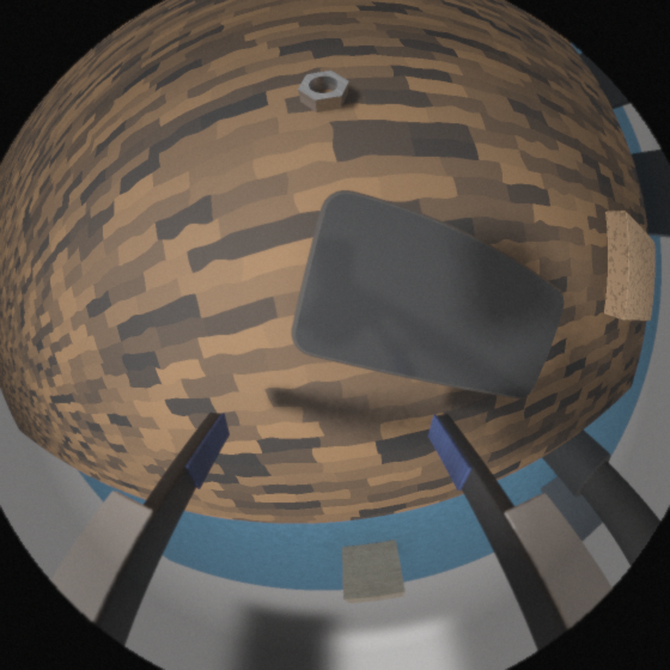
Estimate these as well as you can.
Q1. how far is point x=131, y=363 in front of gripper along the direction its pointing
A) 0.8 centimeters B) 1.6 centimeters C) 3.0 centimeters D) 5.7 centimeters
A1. C

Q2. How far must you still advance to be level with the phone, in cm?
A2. 1.8 centimeters

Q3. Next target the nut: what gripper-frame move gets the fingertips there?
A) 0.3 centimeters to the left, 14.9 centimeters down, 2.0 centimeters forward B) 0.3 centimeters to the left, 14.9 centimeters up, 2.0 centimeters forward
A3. B

